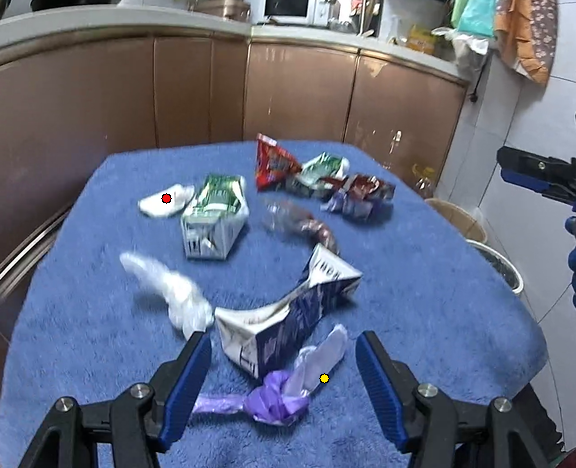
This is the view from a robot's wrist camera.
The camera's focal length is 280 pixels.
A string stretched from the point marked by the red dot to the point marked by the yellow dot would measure 29.5 cm.
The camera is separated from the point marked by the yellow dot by 18.1 cm.
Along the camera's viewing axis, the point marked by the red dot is 34.7 cm out.
